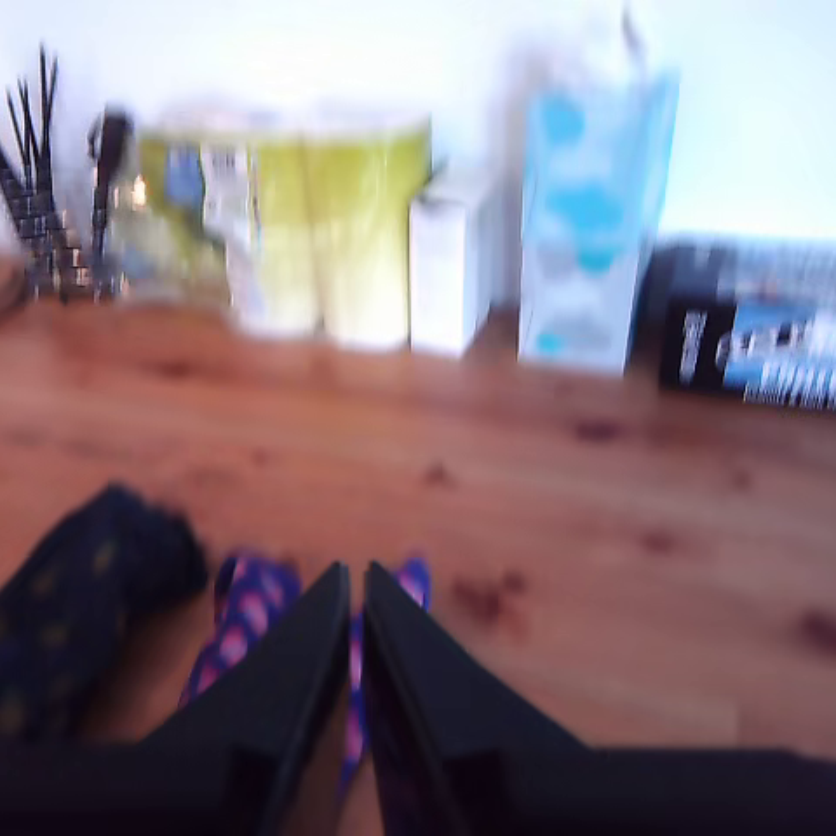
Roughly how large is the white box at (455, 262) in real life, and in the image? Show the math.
Physical size: about 17.9 cm
Endpoints: (455, 169), (455, 356)
Size in pixels = 356 - 169 = 187 px
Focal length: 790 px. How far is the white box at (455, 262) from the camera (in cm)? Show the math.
Distance = focal length * physical size / size in pixels = 790 * 17.9 / 187 = 75.6 cm
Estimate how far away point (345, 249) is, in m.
0.757
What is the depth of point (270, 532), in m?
0.571
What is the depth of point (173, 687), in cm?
46.2
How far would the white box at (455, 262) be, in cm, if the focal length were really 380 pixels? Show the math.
Distance = focal length * physical size / size in pixels = 380 * 17.9 / 187 = 36.4 cm
